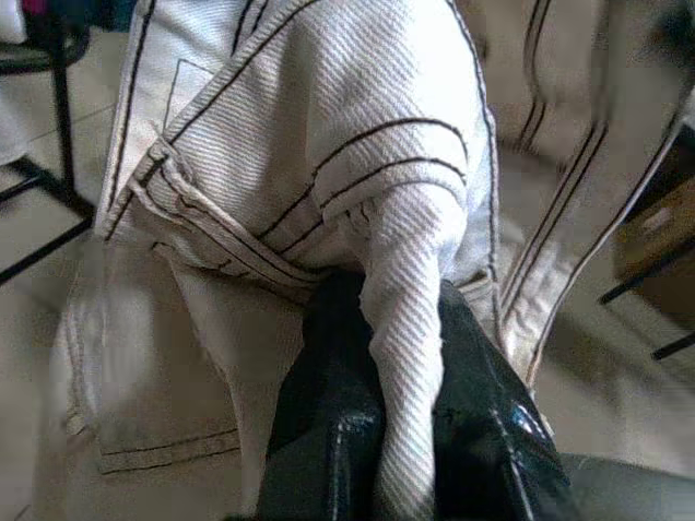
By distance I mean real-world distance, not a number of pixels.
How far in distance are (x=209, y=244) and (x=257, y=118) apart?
28 mm

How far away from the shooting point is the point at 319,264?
84 millimetres

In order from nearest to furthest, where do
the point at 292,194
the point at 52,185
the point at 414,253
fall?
the point at 414,253 < the point at 292,194 < the point at 52,185

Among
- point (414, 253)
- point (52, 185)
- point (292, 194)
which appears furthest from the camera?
point (52, 185)

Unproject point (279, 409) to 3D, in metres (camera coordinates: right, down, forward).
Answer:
(-0.010, 0.021, 0.063)

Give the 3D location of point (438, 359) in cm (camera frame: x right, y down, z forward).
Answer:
(1.2, 1.3, 5.8)

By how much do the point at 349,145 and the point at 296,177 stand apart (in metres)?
0.020

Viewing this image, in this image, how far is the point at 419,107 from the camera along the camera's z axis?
2.49 inches

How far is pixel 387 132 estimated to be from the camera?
6.3 centimetres

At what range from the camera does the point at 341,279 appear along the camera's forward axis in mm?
76

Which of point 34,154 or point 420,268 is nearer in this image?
point 420,268

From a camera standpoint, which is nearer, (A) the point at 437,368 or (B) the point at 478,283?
(A) the point at 437,368

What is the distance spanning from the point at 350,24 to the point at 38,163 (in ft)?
3.446

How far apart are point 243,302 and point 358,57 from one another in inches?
2.19

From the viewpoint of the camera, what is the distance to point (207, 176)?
0.085 metres

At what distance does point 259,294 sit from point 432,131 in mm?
52

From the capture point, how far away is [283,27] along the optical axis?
0.239ft

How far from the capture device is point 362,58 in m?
0.068

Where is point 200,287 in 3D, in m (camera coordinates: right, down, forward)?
(-0.033, 0.006, 0.100)

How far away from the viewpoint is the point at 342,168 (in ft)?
0.218

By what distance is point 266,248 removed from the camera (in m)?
0.087

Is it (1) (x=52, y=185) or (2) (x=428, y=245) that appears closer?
(2) (x=428, y=245)
